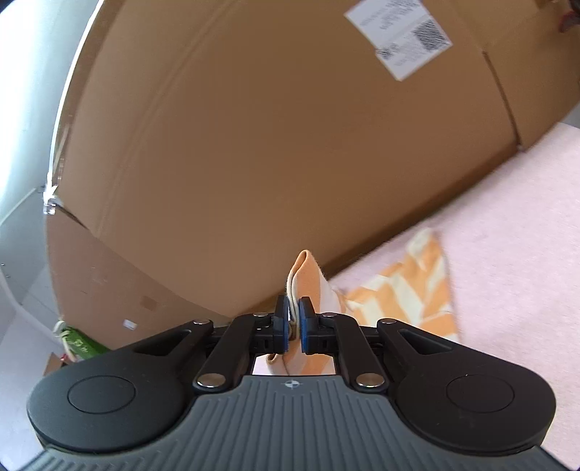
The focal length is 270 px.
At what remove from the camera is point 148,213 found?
1.318ft

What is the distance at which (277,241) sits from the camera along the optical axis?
425 mm

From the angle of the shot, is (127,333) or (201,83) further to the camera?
(127,333)

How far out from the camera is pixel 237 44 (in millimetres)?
229

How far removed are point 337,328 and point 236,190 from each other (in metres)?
0.304

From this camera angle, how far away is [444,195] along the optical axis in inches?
13.71

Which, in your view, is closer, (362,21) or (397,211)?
(362,21)

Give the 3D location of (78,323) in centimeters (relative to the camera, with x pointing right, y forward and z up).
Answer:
(-99.8, 90.5, -39.6)

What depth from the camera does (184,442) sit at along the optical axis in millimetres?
37

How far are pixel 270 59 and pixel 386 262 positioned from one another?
298mm

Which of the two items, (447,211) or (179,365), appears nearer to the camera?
(179,365)

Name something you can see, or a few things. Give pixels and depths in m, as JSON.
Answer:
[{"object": "white shipping label", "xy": [399, 40], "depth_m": 0.212}]

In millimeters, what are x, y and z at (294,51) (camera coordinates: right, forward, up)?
(1, 234, 195)

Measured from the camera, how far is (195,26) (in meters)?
0.214

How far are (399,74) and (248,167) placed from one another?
21.7 centimetres

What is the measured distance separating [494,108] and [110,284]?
884mm

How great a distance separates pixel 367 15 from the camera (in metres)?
0.198

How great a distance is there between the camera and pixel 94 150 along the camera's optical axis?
326 mm
